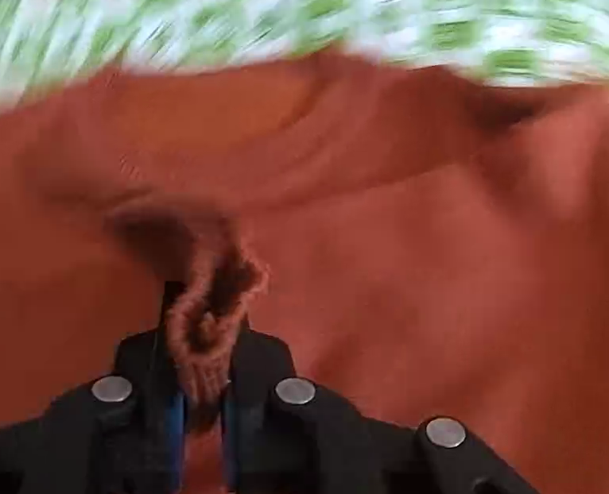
The point at (x=236, y=75) closer than 0.2 metres to the lens? (Y/N)
Answer: N
Roughly how far is the printed cloth at (x=362, y=4) from the point at (x=13, y=54) in the actual scene? No need to be exact.
Answer: It comes to 0.29 metres.
How far is the point at (x=236, y=75) away from the point at (x=172, y=108)? No need to be exact.
Answer: About 0.05 metres.
The printed cloth at (x=362, y=4) is less than 0.1 metres from camera, true? (Y/N)
Answer: N
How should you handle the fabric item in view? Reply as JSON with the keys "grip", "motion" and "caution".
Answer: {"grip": "pinch a fold firmly between the jaws", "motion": "lift slowly and smoothly", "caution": "avoid snagging or overstretching the fabric"}
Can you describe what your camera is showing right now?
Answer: A black gripper is pinching a fold of reddish-brown cloth, with a blurred green and white patterned surface behind it.
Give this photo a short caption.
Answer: Gripper pinching reddish-brown fabric
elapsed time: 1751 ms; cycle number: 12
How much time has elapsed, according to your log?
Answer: 1751 ms
